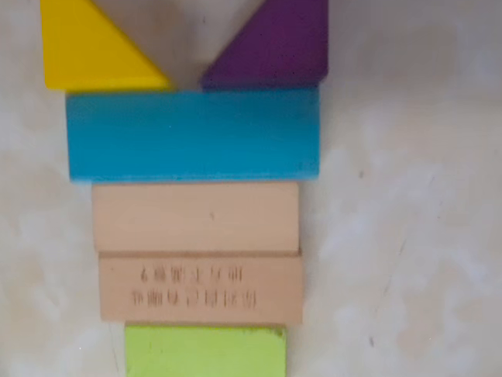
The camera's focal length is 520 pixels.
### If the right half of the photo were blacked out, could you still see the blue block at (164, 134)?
yes

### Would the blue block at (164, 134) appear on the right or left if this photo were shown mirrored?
right

